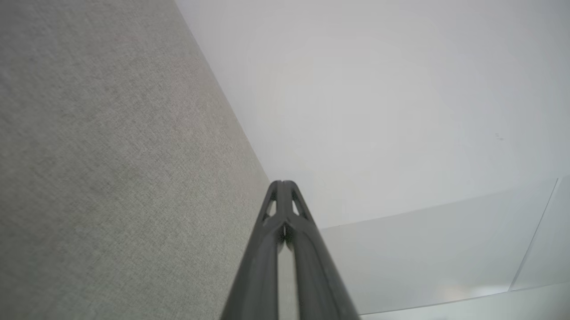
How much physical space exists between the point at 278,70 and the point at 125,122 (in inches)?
15.36

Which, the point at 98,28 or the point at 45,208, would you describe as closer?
the point at 45,208

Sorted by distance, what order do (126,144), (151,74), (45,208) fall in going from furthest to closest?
1. (151,74)
2. (126,144)
3. (45,208)

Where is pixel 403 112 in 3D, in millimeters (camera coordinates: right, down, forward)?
(293, -104, 540)

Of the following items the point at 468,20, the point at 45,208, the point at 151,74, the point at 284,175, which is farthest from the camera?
the point at 284,175

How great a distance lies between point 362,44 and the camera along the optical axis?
0.461 metres

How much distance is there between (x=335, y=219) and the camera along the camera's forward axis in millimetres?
854

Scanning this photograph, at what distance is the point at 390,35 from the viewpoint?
44.0 cm

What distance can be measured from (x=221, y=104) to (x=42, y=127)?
26.1 cm

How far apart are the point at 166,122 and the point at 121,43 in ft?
0.267

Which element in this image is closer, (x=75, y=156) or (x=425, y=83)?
(x=75, y=156)

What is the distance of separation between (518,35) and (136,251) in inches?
26.86

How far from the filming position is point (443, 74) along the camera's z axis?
1.530 ft

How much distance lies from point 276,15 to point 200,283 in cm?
47.5

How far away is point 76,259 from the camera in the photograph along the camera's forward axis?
0.124 meters

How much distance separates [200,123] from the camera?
0.934 feet

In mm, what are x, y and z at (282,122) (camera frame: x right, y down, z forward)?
(-7, -86, 596)

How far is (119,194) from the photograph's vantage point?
0.157 m

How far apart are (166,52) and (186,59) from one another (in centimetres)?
4.2

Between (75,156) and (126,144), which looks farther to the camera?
(126,144)

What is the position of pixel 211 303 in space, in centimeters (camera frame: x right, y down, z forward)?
(-7.3, 14.8, 21.4)

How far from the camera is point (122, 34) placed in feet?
0.664

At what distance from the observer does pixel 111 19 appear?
7.64 inches
